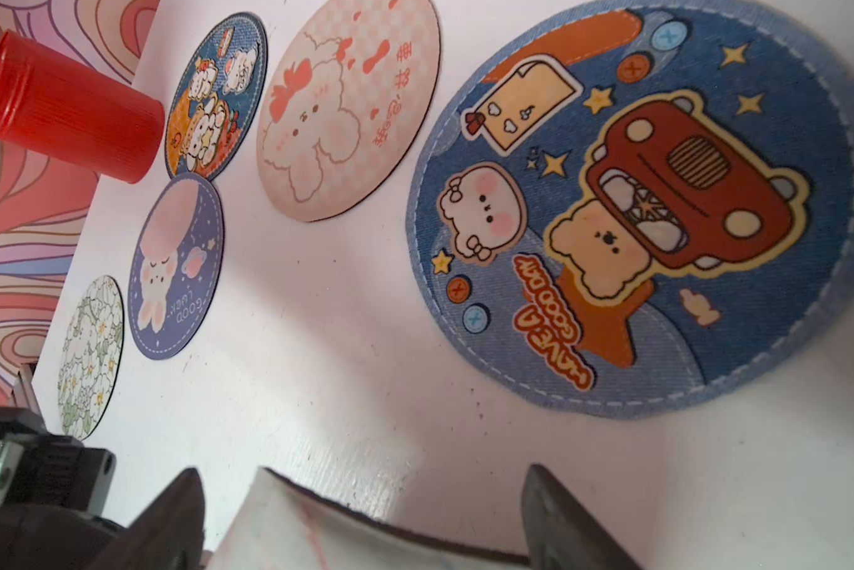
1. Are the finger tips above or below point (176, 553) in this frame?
above
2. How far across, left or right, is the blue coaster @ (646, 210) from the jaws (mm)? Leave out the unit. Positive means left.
-118
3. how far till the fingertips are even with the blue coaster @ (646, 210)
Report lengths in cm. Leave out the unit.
10.6
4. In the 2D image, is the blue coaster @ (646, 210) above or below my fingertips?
above
